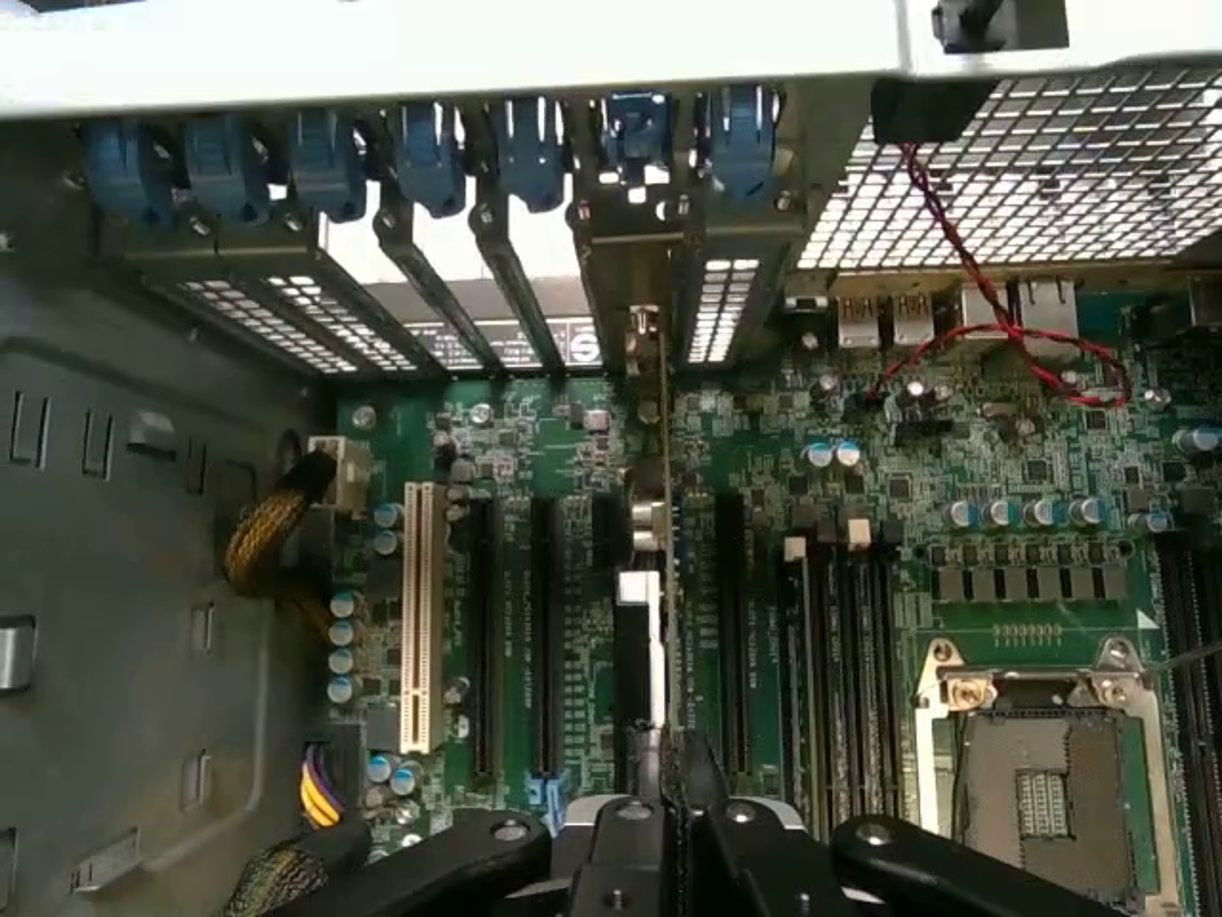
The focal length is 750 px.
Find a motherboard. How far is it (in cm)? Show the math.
Pixel: (940, 572)
Edges: (334, 597), (1199, 604)
Size in the image = sqrt((1199 - 334)^2 + (604 - 597)^2) = 865 px
Real size ≈ 28.1 cm
Distance = focal length * real size / size in the image = 750 * 28.1 / 865 = 24.4 cm
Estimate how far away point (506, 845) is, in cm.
9.6
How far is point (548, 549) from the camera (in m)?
0.253
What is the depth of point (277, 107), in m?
0.118
